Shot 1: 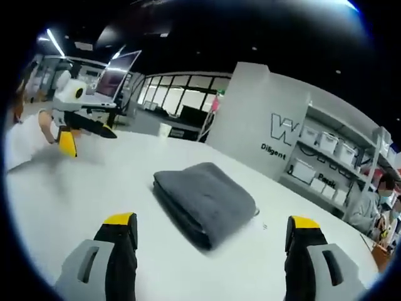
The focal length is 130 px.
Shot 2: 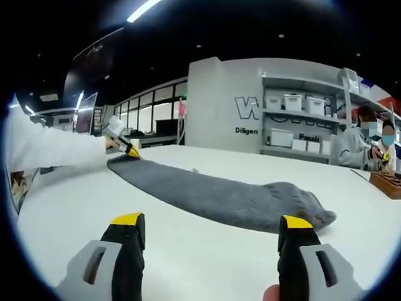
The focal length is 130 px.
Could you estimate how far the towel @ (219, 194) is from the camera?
Approx. 11.3 in
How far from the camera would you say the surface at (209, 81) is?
Approx. 102.2 in
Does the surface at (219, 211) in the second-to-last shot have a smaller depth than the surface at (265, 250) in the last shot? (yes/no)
No
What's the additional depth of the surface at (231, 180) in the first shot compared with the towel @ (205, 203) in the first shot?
Approx. 3.9 in
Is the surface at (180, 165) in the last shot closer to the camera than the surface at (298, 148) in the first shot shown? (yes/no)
Yes
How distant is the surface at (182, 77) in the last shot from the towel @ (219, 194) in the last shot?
Approx. 163.5 in
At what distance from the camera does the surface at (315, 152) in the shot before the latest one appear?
Approx. 71.2 in
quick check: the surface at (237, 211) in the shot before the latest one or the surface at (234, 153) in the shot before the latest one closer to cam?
The surface at (237, 211) in the shot before the latest one
